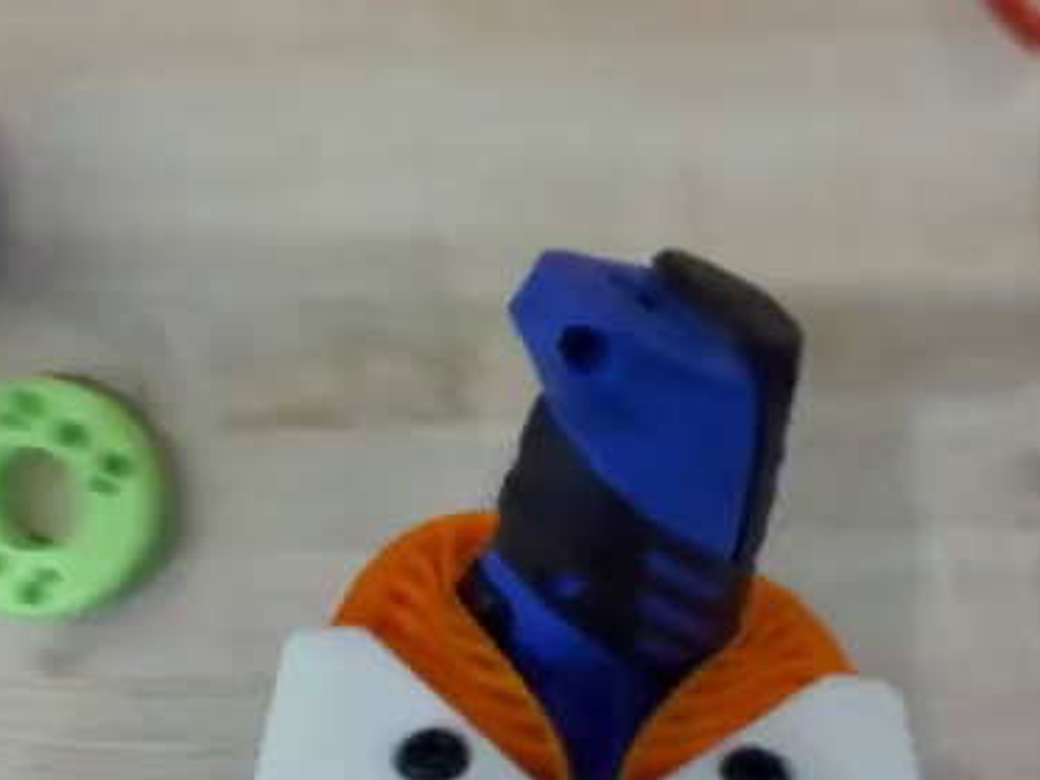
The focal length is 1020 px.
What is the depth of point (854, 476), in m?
0.38
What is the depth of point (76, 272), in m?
0.39
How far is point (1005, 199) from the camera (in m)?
0.37
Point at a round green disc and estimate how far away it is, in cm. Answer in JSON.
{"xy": [46, 577], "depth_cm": 37.7}
